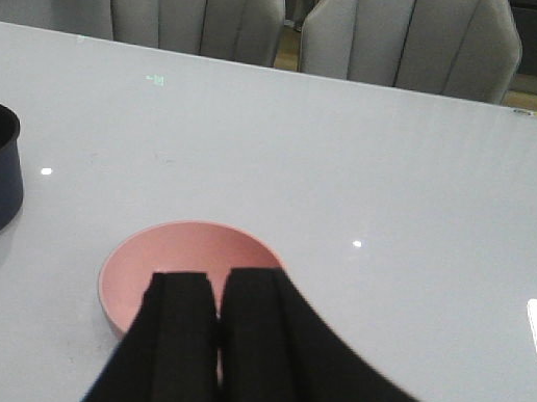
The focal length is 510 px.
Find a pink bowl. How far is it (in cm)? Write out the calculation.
Pixel: (178, 246)
Edge pixels: (97, 293), (263, 244)
Size in the image = sqrt((263 - 97)^2 + (293 - 244)^2) = 173 px
True size: about 13.6 cm
Distance = focal length * true size / size in the image = 510 * 13.6 / 173 = 40.1 cm
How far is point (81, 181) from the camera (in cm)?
57.3
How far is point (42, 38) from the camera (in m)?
1.004
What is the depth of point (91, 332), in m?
0.392
